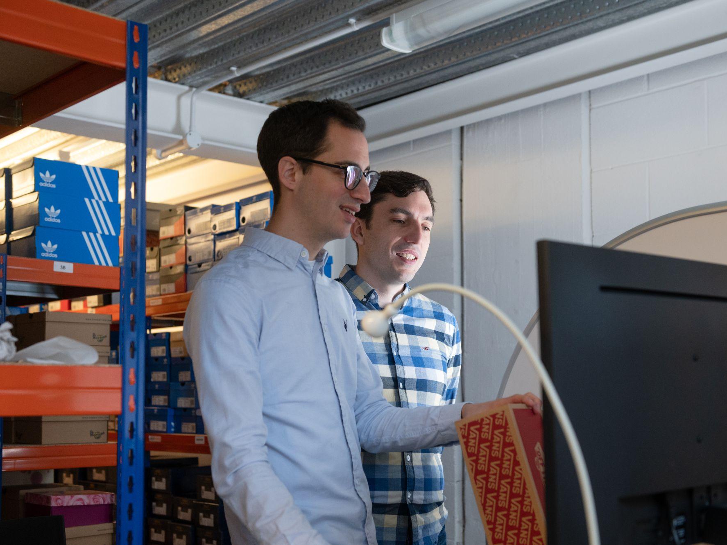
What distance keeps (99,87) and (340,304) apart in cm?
77

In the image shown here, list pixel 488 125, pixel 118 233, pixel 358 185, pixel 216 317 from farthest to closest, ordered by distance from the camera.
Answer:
pixel 488 125, pixel 118 233, pixel 358 185, pixel 216 317

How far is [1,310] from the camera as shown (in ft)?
7.91

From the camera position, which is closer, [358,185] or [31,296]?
[358,185]

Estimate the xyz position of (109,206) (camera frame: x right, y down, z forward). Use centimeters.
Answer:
(-94, -25, 277)

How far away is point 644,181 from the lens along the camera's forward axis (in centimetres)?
287

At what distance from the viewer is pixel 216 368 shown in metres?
1.33

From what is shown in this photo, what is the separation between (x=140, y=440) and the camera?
1.62 meters

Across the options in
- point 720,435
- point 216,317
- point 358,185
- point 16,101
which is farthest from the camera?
point 16,101

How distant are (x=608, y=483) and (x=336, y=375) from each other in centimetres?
76

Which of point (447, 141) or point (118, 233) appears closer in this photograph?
point (118, 233)

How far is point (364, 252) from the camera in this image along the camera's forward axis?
7.65 feet

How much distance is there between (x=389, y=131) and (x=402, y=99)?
0.53 feet

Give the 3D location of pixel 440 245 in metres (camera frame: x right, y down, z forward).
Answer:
(0.37, -0.13, 3.63)

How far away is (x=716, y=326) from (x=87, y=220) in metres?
2.26

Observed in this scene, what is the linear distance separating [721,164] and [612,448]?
7.08 ft

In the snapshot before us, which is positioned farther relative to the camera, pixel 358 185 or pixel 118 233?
pixel 118 233

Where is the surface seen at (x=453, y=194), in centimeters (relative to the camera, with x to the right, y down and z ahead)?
(43, -38, 358)

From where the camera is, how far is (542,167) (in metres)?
3.22

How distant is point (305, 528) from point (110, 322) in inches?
86.3

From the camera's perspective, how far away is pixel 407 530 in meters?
2.01

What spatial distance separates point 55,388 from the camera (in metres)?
1.42

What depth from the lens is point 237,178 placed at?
4.90 m
